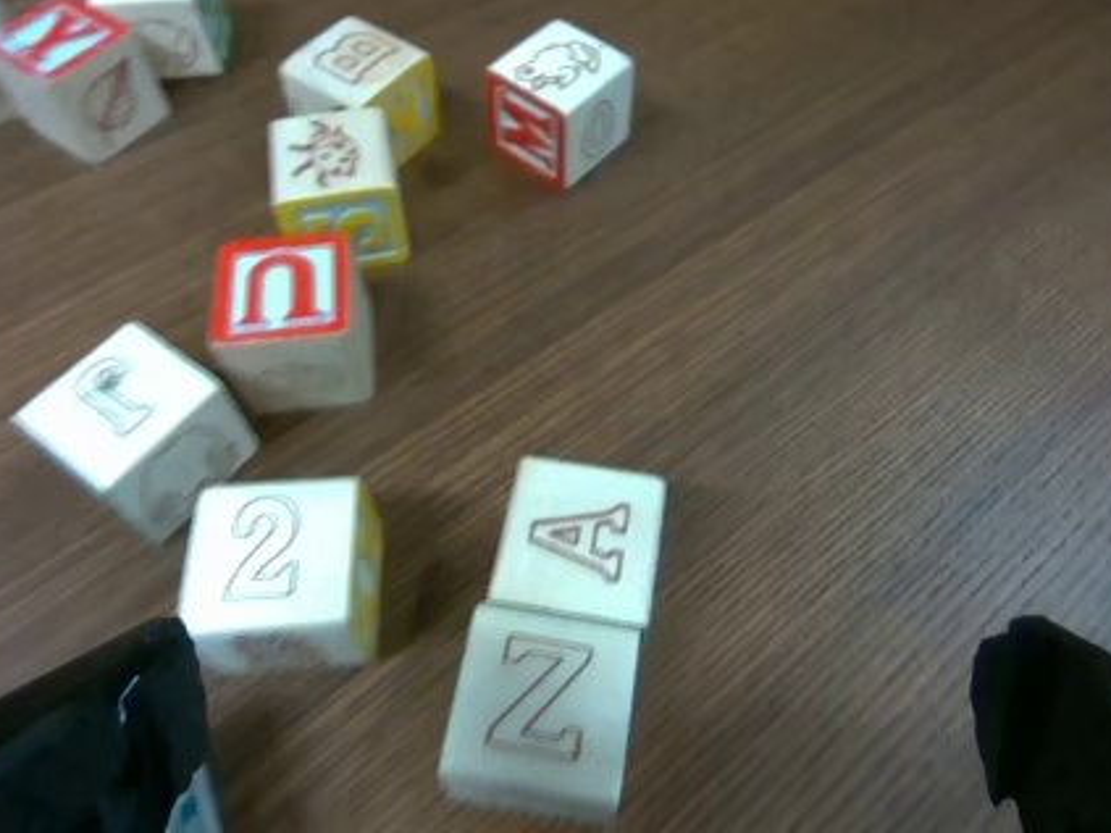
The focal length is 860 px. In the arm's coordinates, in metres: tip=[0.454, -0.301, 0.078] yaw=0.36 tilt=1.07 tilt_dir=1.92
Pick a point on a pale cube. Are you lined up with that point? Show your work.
Pale cube: at (544, 687)
Going straight down, the gripper lands at: (590, 757)
Error right in the image ≈ -0.008 m
Error up in the image ≈ 0.010 m
Image right, in the arm's axes = (cos(yaw), sin(yaw)) = (cos(0.36), sin(0.36)) = (0.936, 0.352)
Image up, in the arm's axes = (-sin(yaw), cos(yaw)) = (-0.352, 0.936)
Move = error right * image right + error up * image up = -0.008 * (0.936, 0.352) + 0.010 * (-0.352, 0.936) = (-0.011, 0.007) m
Target = tip + move = (0.454, -0.301) + (-0.011, 0.007) = (0.443, -0.294) m
Length of the move = sqrt((-0.011)^2 + 0.007^2) = 0.013 m
Lined up (within 0.02 m)? 0.013 < 0.02, so yes
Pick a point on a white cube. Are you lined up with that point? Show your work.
White cube: at (137, 421)
Going straight down, the gripper lands at: (590, 757)
Error right in the image ≈ -0.093 m
Error up in the image ≈ 0.061 m
Image right, in the arm's axes = (cos(yaw), sin(yaw)) = (cos(0.36), sin(0.36)) = (0.936, 0.352)
Image up, in the arm's axes = (-sin(yaw), cos(yaw)) = (-0.352, 0.936)
Move = error right * image right + error up * image up = -0.093 * (0.936, 0.352) + 0.061 * (-0.352, 0.936) = (-0.109, 0.024) m
Target = tip + move = (0.454, -0.301) + (-0.109, 0.024) = (0.345, -0.277) m
Length of the move = sqrt((-0.109)^2 + 0.024^2) = 0.112 m
Lined up (within 0.02 m)? 0.112 >= 0.02, so no
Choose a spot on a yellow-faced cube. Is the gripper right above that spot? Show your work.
Yellow-faced cube: at (334, 193)
Going straight down, the gripper lands at: (590, 757)
Error right in the image ≈ -0.065 m
Error up in the image ≈ 0.127 m
Image right, in the arm's axes = (cos(yaw), sin(yaw)) = (cos(0.36), sin(0.36)) = (0.936, 0.352)
Image up, in the arm's axes = (-sin(yaw), cos(yaw)) = (-0.352, 0.936)
Move = error right * image right + error up * image up = -0.065 * (0.936, 0.352) + 0.127 * (-0.352, 0.936) = (-0.106, 0.096) m
Target = tip + move = (0.454, -0.301) + (-0.106, 0.096) = (0.348, -0.205) m
Length of the move = sqrt((-0.106)^2 + 0.096^2) = 0.143 m
Lined up (within 0.02 m)? 0.143 >= 0.02, so no
